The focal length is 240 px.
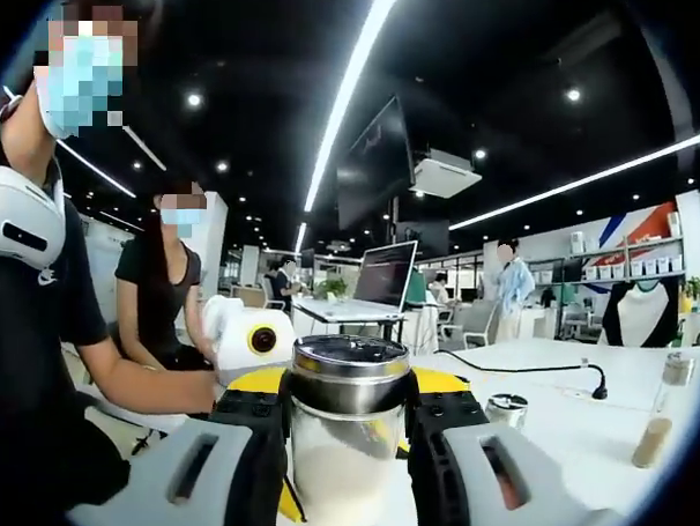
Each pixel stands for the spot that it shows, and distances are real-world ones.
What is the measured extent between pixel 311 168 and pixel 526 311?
4024 mm

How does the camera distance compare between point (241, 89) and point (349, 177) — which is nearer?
point (349, 177)

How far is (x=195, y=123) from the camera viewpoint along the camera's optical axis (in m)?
2.553

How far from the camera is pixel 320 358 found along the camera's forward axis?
89mm

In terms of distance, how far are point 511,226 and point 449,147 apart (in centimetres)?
319.3

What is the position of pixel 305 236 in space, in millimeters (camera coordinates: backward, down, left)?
(-6565, -724, 1212)

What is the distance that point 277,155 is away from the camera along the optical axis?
356.1 cm

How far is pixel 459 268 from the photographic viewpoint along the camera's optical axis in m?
5.832

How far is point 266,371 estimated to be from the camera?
0.097 meters

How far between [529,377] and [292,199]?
534.7 cm

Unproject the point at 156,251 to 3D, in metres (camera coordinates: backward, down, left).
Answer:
(-0.605, -0.036, 0.622)

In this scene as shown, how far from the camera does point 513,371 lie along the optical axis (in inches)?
17.03

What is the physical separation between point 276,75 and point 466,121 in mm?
2267

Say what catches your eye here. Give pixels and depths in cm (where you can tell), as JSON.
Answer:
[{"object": "slim tube", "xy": [661, 422]}, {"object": "laptop", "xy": [387, 280], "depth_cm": 84.0}, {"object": "seasoning bottle", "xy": [349, 434], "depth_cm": 8.2}, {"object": "black shirt", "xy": [34, 296]}, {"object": "bench", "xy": [560, 410]}, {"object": "cable", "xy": [525, 371]}]

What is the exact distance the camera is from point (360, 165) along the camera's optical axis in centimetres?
93.6

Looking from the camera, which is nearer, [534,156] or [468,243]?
[534,156]

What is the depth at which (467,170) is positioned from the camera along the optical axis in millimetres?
2784

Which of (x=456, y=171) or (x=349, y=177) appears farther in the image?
(x=456, y=171)
